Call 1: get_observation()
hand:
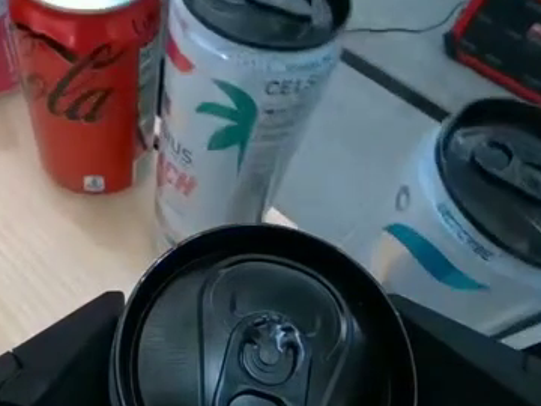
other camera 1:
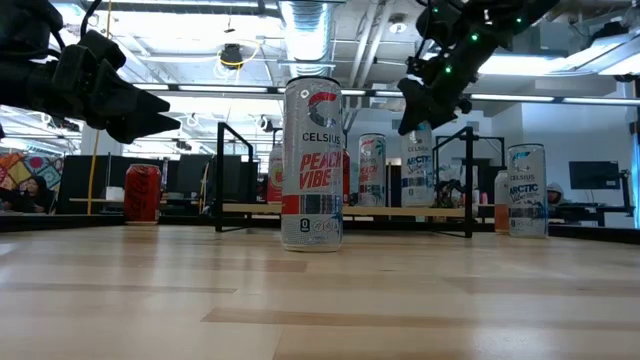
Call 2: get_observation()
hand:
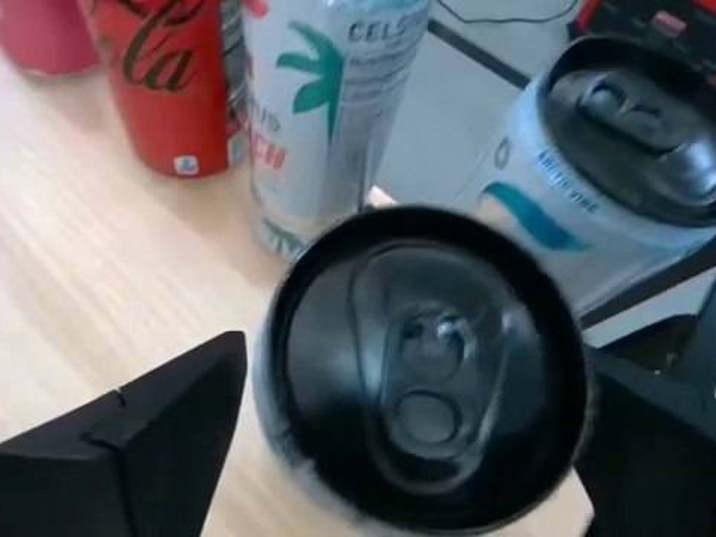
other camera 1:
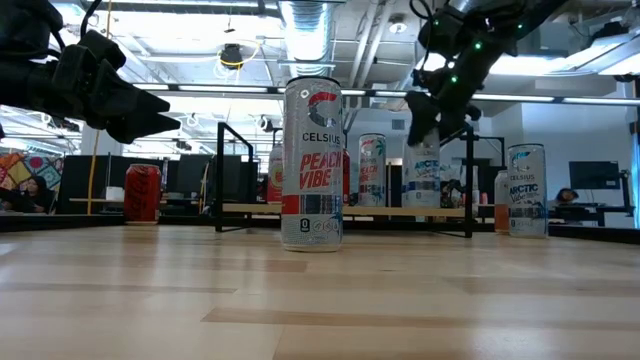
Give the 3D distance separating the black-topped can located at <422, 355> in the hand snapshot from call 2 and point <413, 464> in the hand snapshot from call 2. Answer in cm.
1.7cm.

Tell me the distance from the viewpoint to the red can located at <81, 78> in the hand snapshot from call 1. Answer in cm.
20.0cm.

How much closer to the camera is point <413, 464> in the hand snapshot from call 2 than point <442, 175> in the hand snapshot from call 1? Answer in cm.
5.9cm.

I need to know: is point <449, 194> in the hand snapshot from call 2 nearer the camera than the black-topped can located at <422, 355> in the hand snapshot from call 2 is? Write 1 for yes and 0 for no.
0

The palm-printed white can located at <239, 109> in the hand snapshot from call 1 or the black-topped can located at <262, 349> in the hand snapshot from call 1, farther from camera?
The palm-printed white can.

